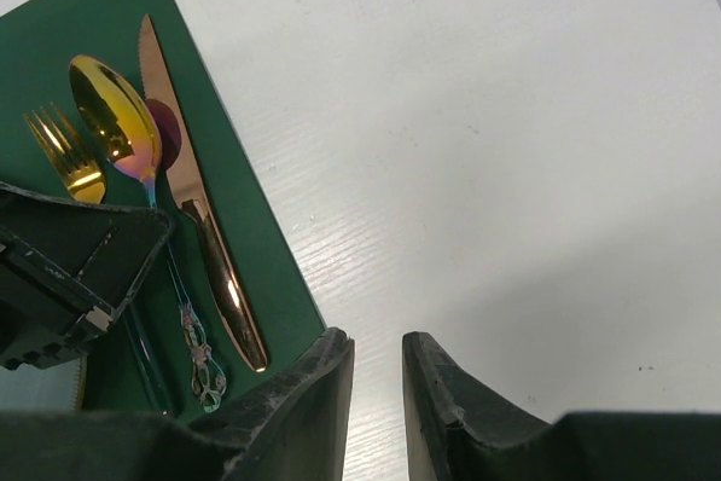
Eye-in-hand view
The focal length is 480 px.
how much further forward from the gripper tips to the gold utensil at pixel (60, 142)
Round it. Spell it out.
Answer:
Sixteen centimetres.
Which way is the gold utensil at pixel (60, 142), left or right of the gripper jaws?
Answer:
Left.
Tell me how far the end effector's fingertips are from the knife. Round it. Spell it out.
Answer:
Eighteen centimetres.
